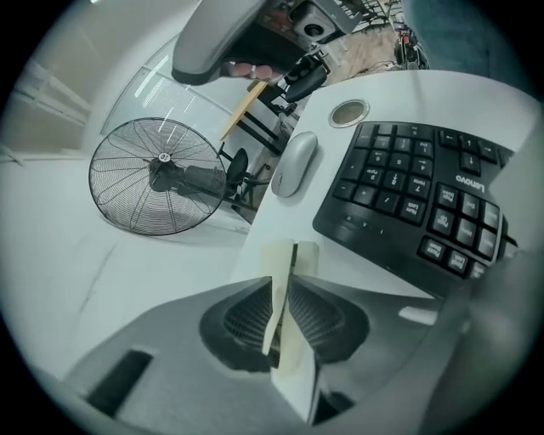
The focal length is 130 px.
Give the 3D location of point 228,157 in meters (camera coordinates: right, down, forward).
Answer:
(-0.615, -0.775, 1.566)

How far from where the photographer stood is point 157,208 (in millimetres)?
487

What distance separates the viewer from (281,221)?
0.185 m

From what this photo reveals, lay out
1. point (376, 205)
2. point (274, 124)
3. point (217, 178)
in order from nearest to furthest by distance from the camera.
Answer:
1. point (376, 205)
2. point (217, 178)
3. point (274, 124)

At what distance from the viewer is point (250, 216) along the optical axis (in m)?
1.624

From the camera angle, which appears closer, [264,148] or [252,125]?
[252,125]

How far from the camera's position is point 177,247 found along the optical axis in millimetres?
449

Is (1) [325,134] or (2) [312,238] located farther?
(1) [325,134]

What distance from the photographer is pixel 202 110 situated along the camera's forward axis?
1354mm

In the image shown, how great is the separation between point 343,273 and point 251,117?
2066 mm

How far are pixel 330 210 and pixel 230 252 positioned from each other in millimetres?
620

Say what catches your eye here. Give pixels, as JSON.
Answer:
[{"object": "cream glasses case", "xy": [303, 256]}]

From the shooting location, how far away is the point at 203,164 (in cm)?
77.0

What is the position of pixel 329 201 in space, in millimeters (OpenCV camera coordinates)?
(51, -13, 115)

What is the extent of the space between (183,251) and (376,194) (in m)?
0.606

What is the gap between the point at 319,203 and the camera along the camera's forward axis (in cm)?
14.7

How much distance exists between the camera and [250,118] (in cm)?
153.9

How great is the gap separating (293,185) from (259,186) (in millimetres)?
1651
